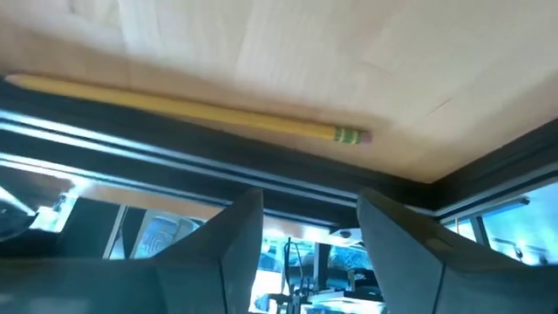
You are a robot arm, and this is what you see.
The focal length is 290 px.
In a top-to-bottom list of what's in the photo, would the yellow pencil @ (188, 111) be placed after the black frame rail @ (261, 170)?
No

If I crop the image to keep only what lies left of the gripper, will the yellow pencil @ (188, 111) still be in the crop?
Yes

